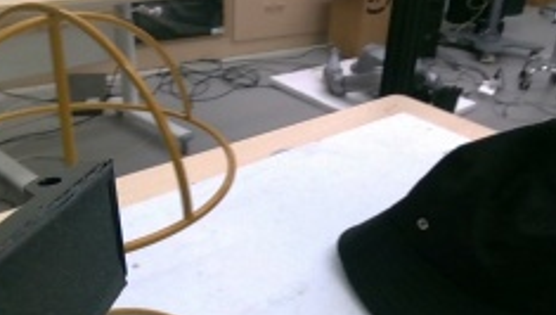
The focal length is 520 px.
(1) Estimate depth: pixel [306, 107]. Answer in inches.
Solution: Approx. 96.7 in
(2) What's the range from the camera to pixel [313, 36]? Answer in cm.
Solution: Approx. 334.5 cm
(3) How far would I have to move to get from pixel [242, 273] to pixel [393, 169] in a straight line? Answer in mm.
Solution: Approx. 276 mm
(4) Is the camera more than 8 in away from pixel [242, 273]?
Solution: Yes
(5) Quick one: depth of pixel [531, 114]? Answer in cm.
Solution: Approx. 255.4 cm
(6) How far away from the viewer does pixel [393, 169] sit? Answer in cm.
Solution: Approx. 65.3 cm
